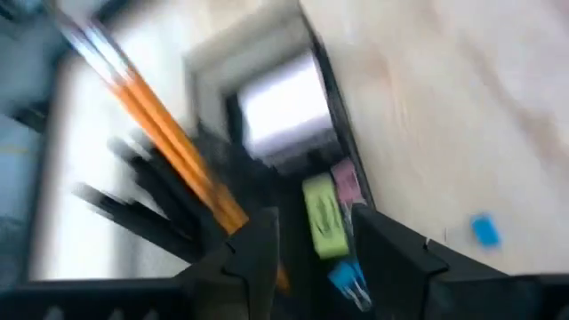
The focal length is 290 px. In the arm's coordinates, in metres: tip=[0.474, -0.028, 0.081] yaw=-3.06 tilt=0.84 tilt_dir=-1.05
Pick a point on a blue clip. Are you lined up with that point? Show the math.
Blue clip: pixel (347, 276)
Where the gripper would land if it went straight down: (364, 240)
Gap right in the image: about -0.010 m
Gap up in the image: about -0.020 m
Image right, in the arm's axes = (cos(yaw), sin(yaw)) = (cos(-3.06), sin(-3.06)) = (-0.997, -0.082)
Image up, in the arm's axes = (-sin(yaw), cos(yaw)) = (0.082, -0.997)
Move = gap right * image right + gap up * image up = -0.010 * (-0.997, -0.082) + (-0.020) * (0.082, -0.997) = (0.008, 0.021) m
New position = tip + move = (0.474, -0.028) + (0.008, 0.021) = (0.482, -0.007) m
Distance to move = sqrt(0.008^2 + 0.021^2) = 0.022 m
Lined up (within 0.02 m)? 0.022 >= 0.02, so no
